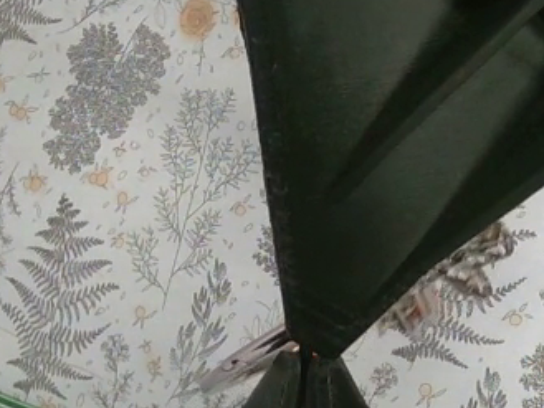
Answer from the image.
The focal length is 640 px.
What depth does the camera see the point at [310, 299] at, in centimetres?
The depth is 12.1 cm.
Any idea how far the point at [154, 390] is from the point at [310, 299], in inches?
Best guess: 14.7 in.
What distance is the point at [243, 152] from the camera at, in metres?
0.475 m, roughly.
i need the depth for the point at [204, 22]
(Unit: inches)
About 19.9 in.
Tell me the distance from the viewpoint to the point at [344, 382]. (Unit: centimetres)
Somewhere near 11.4 cm.
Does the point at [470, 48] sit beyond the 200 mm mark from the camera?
No
